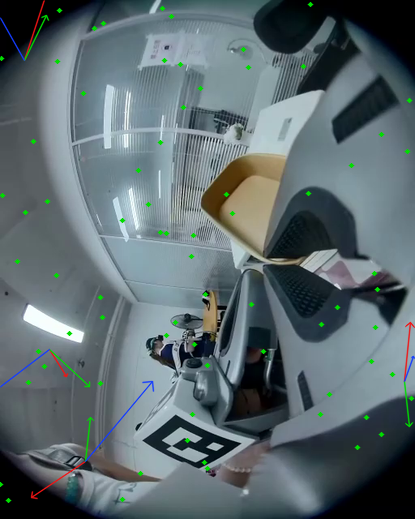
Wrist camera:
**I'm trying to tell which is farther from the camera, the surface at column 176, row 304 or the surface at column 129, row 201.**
The surface at column 176, row 304, it's more distant.

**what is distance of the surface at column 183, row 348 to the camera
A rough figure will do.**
The depth is 113 cm.

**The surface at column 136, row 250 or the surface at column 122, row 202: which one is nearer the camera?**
The closer one is the surface at column 122, row 202.

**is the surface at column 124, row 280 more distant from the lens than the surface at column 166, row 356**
Yes

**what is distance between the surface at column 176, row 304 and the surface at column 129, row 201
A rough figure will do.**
My estimate is 260 cm.

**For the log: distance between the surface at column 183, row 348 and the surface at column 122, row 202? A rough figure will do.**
Estimated: 163 cm.

